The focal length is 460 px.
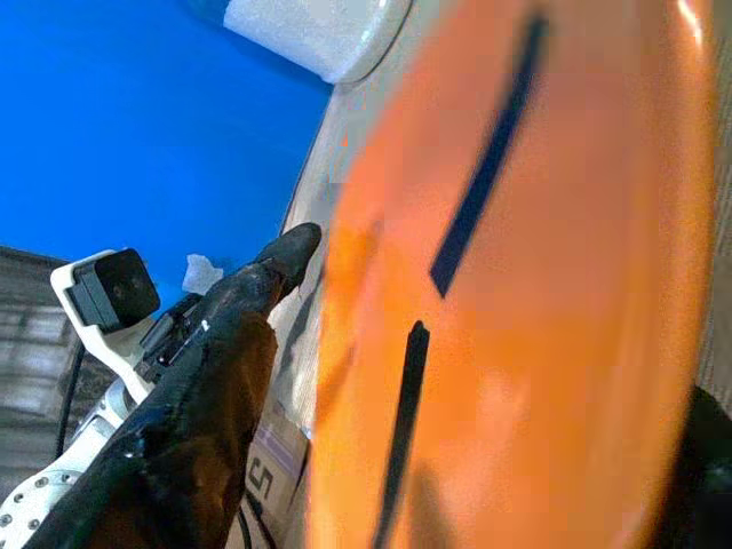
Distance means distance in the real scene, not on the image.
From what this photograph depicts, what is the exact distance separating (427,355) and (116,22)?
0.331 meters

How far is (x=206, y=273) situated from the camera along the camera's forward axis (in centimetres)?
38.4

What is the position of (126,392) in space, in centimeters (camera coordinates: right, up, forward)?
(-14.1, -7.2, 26.9)

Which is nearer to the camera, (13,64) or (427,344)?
(427,344)

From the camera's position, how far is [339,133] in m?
0.345

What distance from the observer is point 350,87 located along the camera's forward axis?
34.7cm

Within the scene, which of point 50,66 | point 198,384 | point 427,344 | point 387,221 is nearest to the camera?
point 198,384

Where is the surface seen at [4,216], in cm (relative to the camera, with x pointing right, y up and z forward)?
(-25.6, 3.7, 32.5)

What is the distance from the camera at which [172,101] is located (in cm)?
34.5

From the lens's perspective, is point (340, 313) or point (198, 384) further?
point (340, 313)

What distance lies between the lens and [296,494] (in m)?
0.231

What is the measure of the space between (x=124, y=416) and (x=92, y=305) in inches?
2.83

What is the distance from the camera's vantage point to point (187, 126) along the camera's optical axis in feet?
1.159

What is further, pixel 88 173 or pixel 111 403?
pixel 88 173

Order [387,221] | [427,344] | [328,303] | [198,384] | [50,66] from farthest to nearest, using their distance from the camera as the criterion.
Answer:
[50,66] → [328,303] → [387,221] → [427,344] → [198,384]

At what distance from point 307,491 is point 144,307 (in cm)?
13.5

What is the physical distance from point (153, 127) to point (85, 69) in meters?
0.056

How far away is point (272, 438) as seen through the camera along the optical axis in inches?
10.52

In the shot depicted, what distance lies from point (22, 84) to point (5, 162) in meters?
0.055

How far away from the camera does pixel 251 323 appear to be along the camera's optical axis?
0.283ft

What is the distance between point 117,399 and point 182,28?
0.261m

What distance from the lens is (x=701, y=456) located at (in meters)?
0.065

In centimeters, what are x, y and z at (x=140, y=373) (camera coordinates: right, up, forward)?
(-12.4, -5.7, 25.2)
